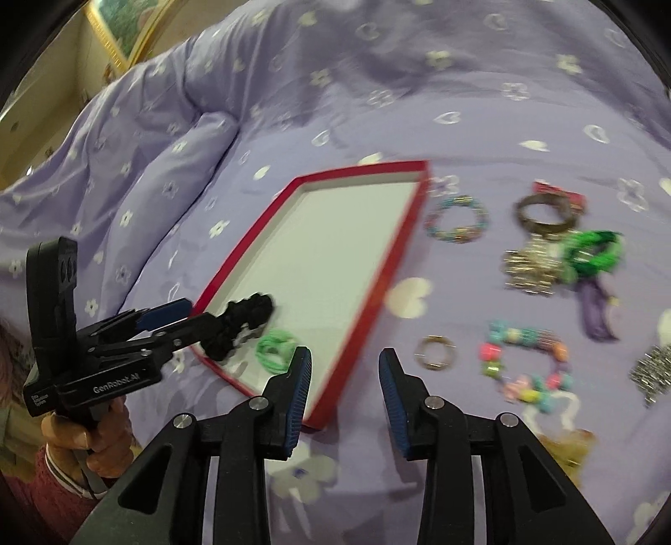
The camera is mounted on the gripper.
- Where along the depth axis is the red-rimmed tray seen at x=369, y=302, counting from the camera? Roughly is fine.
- 18 cm
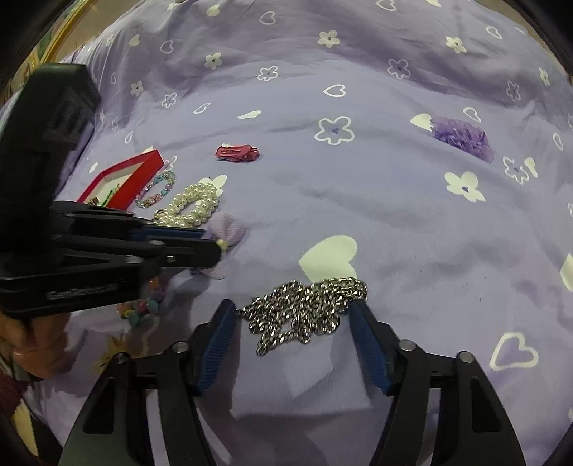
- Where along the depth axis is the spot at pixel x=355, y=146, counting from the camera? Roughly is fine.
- 20 cm
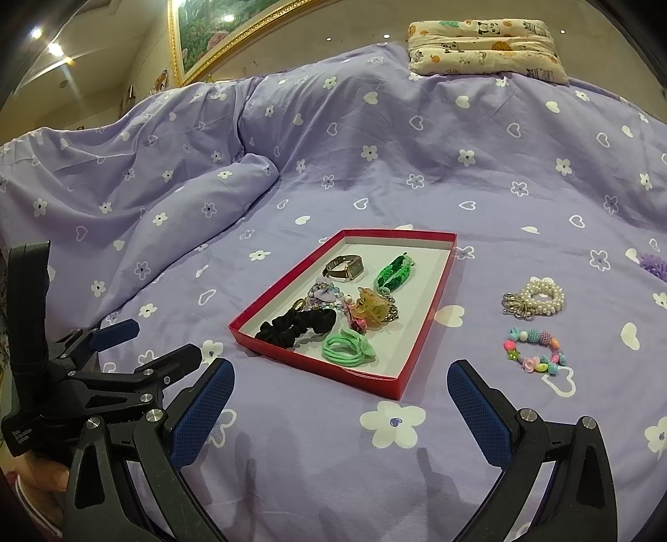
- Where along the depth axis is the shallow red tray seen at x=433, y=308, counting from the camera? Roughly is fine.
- 26 cm
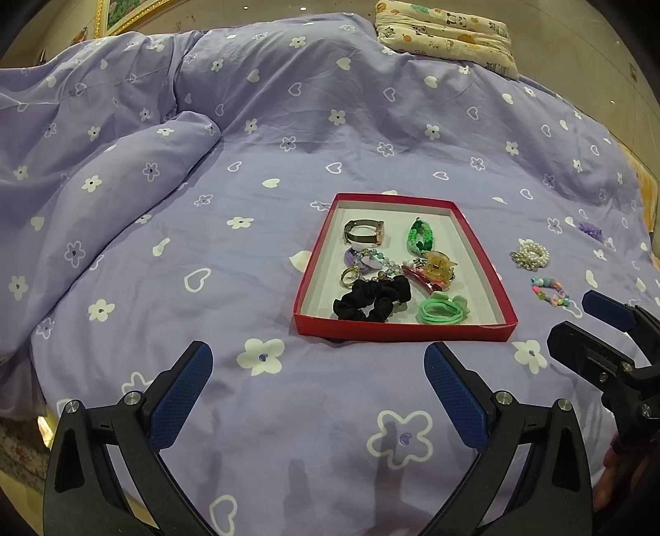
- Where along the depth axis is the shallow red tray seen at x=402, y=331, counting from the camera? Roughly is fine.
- 20 cm
